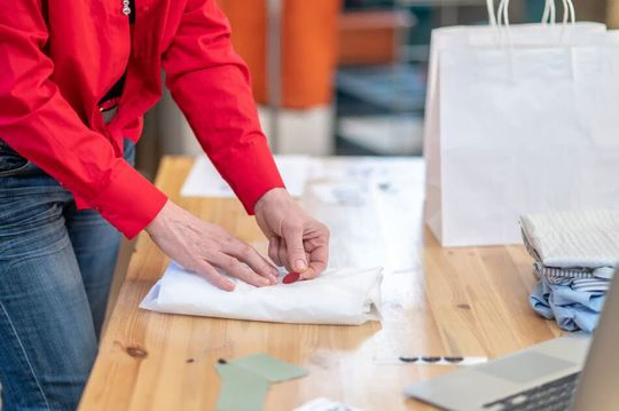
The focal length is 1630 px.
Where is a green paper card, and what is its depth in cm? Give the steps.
Location: (269, 368)
Opposite edges: (232, 361), (306, 374)
Apparent size = √((306 − 232)² + (374 − 361)²) = 75 px
Real size ≈ 9.1 cm
Distance = focal length × real size / apparent size = 1630 × 9.1 / 75 = 197.8 cm
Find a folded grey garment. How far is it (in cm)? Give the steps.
Location: (573, 278)
Opposite edges: (535, 270), (609, 285)
Apparent size = √((609 − 535)² + (285 − 270)²) = 76 px
Real size ≈ 9.7 cm
Distance = focal length × real size / apparent size = 1630 × 9.7 / 76 = 208.0 cm
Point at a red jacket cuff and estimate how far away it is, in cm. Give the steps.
Location: (128, 200)
Opposite edges: (112, 173), (146, 226)
Apparent size = √((146 − 112)² + (226 − 173)²) = 63 px
Real size ≈ 8.4 cm
Distance = focal length × real size / apparent size = 1630 × 8.4 / 63 = 217.3 cm
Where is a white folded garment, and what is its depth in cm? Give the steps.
Location: (275, 298)
Opposite edges: (145, 298), (378, 298)
Apparent size = 378 − 145 = 233 px
Real size ≈ 30.3 cm
Distance = focal length × real size / apparent size = 1630 × 30.3 / 233 = 212.0 cm
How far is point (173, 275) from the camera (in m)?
2.19
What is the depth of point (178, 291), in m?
2.13
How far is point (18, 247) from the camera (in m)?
2.24
